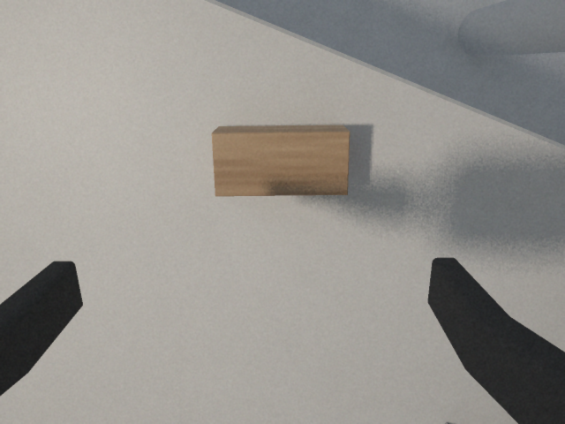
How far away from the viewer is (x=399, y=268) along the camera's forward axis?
253mm

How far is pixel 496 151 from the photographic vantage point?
23.3cm

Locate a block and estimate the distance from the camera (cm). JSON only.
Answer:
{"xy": [281, 160], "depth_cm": 20.8}

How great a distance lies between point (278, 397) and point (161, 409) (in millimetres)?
76

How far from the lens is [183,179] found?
0.237 m

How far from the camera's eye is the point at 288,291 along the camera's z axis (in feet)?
0.845

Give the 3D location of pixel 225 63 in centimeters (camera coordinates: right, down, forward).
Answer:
(-2.8, -7.3, 21.9)

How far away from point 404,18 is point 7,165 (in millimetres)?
823

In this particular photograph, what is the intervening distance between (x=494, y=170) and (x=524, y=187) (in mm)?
20

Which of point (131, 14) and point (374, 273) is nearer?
point (131, 14)

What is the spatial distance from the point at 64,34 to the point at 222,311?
167mm

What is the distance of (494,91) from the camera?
91.2cm

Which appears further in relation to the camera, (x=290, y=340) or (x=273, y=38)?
(x=290, y=340)

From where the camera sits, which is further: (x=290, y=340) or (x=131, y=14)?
(x=290, y=340)

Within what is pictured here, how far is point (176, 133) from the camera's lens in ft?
0.753

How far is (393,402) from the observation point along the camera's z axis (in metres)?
0.282

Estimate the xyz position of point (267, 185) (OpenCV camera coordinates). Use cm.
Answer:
(-0.7, -1.3, 21.1)

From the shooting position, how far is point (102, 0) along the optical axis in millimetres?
210
